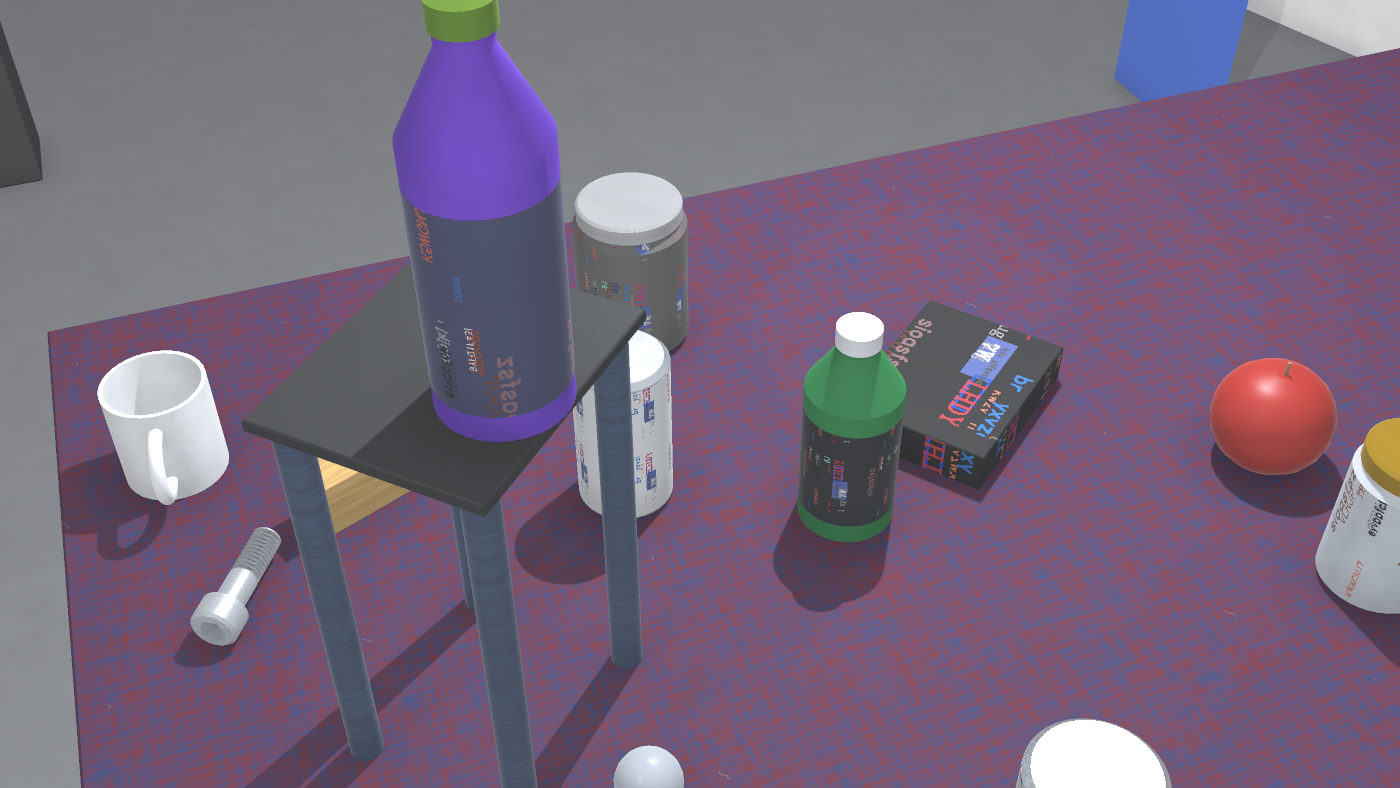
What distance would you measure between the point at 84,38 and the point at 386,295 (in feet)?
8.69

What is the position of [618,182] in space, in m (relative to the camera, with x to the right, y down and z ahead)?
(-0.061, -0.159, 1.135)

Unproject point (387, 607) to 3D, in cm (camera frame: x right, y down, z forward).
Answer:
(-20.3, 13.9, 98.1)

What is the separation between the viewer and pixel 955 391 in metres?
1.09

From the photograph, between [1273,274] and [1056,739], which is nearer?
[1056,739]

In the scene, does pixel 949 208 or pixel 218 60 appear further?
pixel 218 60

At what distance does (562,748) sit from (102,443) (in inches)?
17.52

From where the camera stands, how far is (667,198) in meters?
1.12

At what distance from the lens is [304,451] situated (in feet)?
2.32

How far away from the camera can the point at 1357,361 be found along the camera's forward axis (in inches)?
45.97

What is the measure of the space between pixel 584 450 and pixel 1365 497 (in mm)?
494

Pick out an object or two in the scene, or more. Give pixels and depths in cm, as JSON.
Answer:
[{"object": "jar", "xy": [635, 249], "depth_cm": 109.8}, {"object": "box", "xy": [967, 390], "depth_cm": 109.5}]

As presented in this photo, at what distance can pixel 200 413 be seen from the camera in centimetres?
103.3

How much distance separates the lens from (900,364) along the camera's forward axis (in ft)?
3.67

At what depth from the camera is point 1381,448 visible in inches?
36.41

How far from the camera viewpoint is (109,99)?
2912 mm

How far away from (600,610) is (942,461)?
0.877 feet

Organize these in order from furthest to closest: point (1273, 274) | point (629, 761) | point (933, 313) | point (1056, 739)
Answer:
point (1273, 274) > point (933, 313) > point (629, 761) > point (1056, 739)
